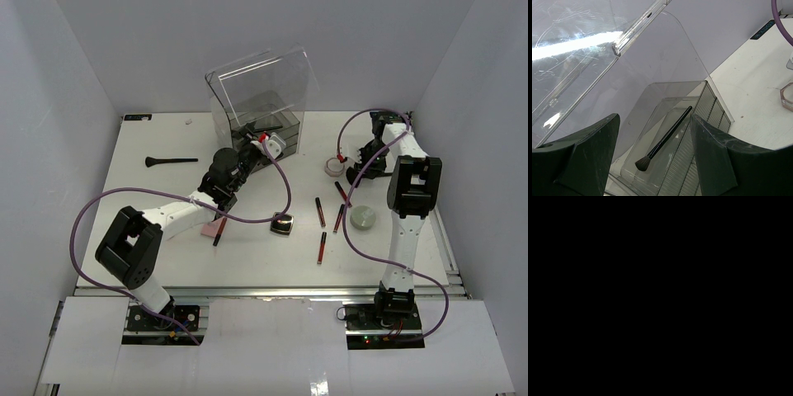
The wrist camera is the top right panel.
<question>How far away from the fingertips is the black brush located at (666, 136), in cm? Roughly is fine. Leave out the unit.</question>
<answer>21</answer>
